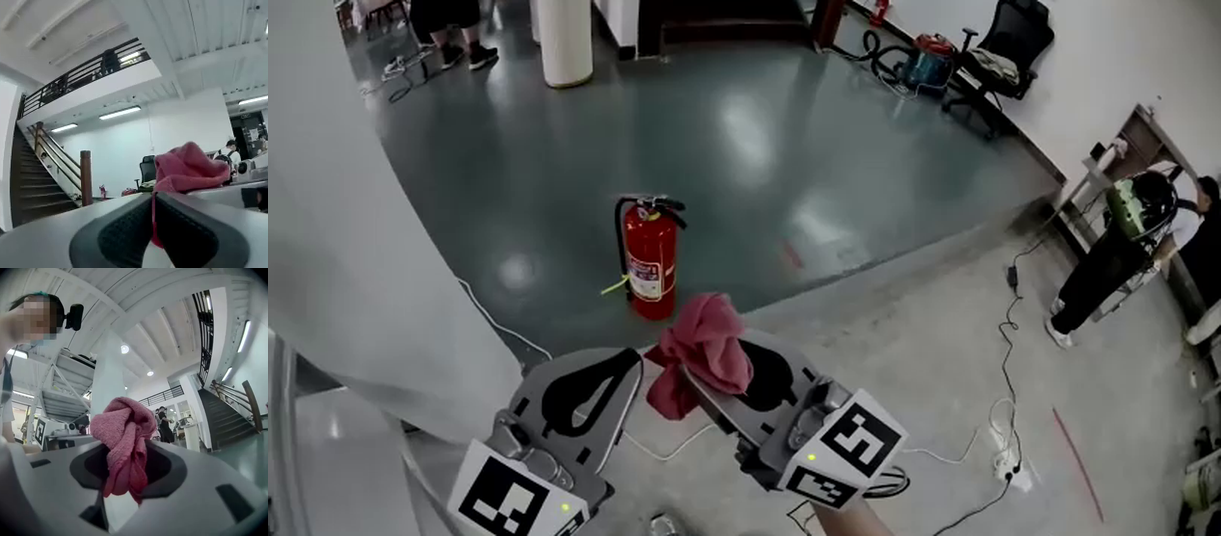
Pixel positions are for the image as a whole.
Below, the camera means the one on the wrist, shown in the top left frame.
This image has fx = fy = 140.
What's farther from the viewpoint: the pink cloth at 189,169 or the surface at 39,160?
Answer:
the surface at 39,160
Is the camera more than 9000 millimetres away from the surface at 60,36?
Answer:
nope
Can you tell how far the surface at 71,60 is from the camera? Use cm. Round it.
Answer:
approx. 456 centimetres
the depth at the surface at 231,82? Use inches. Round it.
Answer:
approx. 114 inches
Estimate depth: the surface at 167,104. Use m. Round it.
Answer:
approx. 3.44 metres
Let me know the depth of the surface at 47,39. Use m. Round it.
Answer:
approx. 4.05 metres
